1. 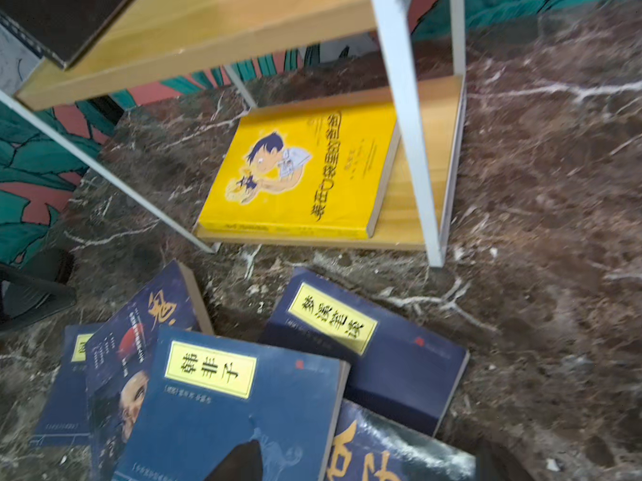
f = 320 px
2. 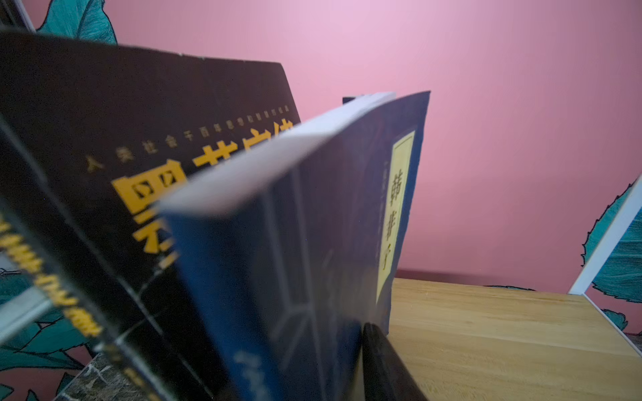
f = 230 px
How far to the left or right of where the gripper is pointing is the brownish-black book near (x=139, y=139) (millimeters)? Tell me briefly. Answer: Best guess: 53 millimeters left.
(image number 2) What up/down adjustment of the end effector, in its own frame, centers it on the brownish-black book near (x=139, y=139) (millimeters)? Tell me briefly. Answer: I'd say 74 millimeters up.
